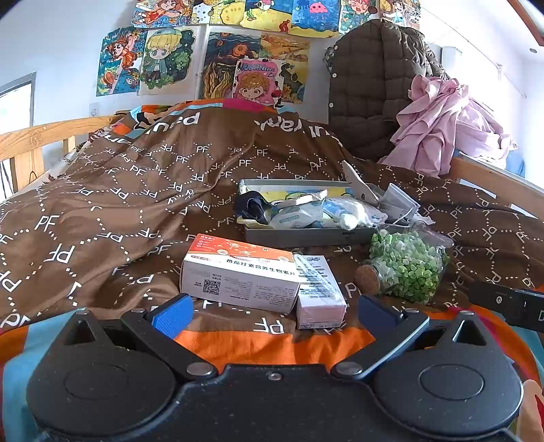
Query: how long the box at x=221, y=270 in real life
No need to be exact. Say it as you would aloud.
Result: One hundred twenty-six millimetres.
Query: Give me the depth of the box at x=221, y=270. No need to be exact. Say it as you would aloud.
Result: Two hundred fifty-six millimetres.
Query: Give the depth of the dark quilted jacket relative to the camera. No need to be exact. Say it as you would aloud.
Result: Seven hundred fifty millimetres.
Query: Judging from the image, how far is the box at x=221, y=270 from the dark quilted jacket at x=378, y=58? No need to be exact. Say it as you would aloud.
Result: Nine hundred eighty-two millimetres.
